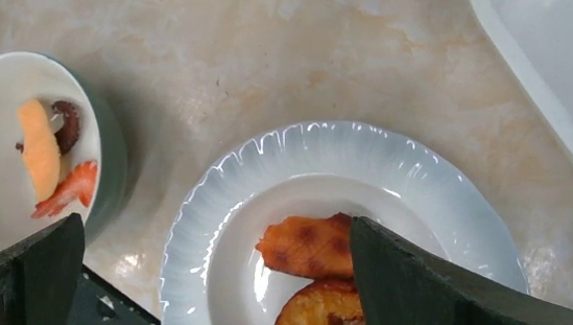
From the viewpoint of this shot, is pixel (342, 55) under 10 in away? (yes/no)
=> No
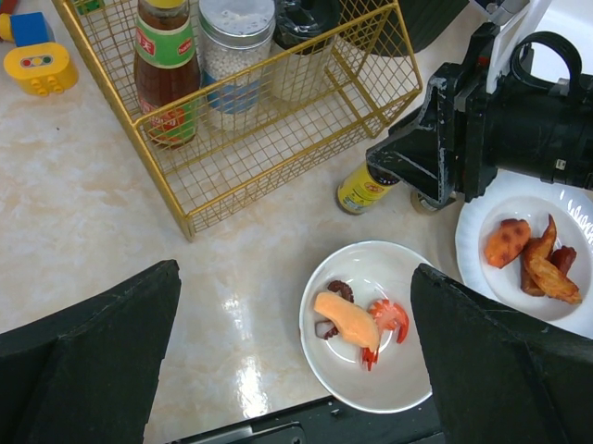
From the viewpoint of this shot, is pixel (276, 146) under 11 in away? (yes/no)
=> No
